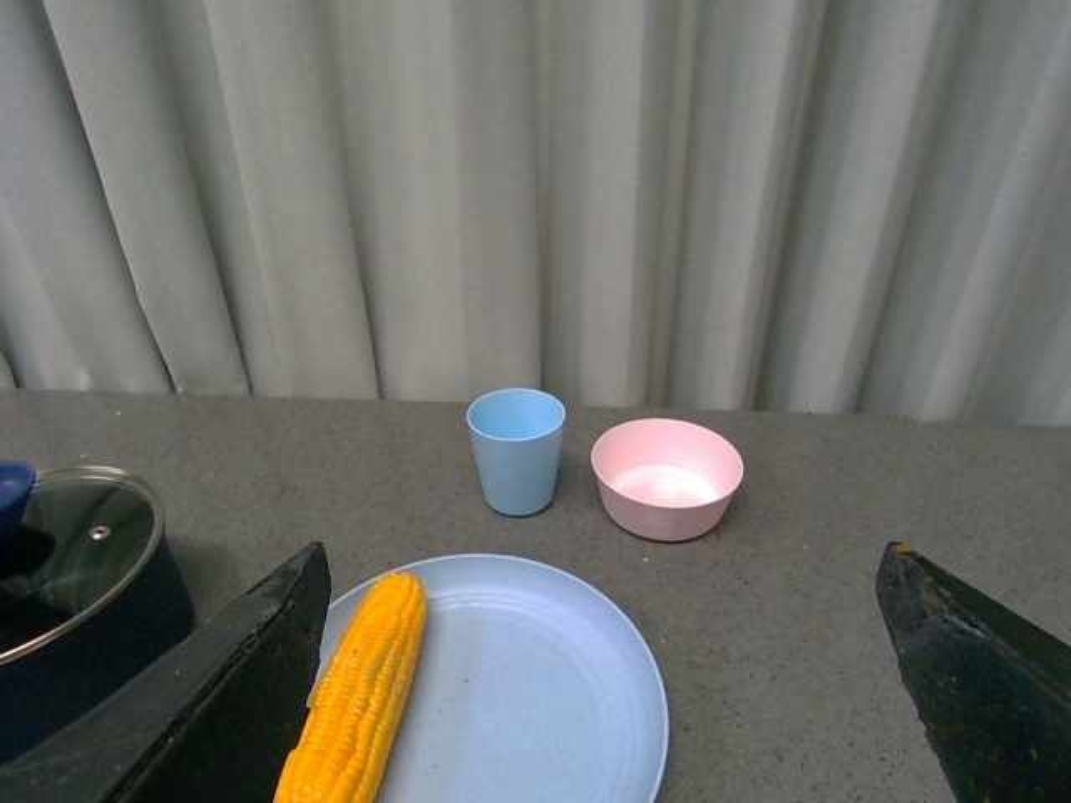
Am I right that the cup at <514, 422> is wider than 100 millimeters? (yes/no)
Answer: no
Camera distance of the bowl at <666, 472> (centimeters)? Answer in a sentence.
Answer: From the viewpoint of this photo, the bowl at <666, 472> is 57.9 centimeters away.
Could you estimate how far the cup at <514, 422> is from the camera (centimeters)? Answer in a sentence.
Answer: The cup at <514, 422> sits 56.1 centimeters from the camera.
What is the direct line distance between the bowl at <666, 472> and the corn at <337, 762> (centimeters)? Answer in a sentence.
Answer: The segment joining the bowl at <666, 472> and the corn at <337, 762> has a length of 35.8 centimeters.
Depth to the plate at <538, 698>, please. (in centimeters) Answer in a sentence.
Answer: The plate at <538, 698> sits 38.9 centimeters from the camera.
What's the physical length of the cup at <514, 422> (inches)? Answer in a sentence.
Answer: The estimated length of the cup at <514, 422> is 4.1 inches.
